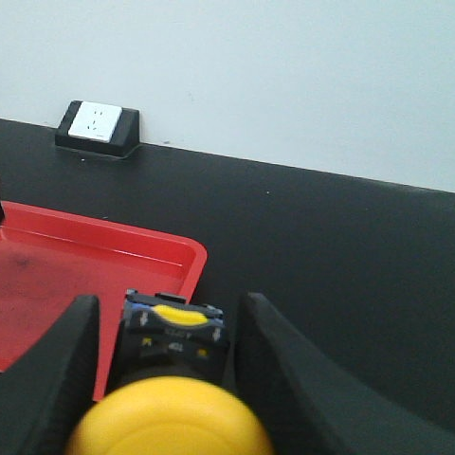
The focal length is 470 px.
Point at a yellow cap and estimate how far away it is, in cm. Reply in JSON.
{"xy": [170, 414], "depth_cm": 8.2}
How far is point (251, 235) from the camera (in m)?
0.680
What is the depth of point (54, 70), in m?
0.957
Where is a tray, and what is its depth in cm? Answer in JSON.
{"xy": [47, 256], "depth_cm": 60.7}
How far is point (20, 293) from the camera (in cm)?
54.3
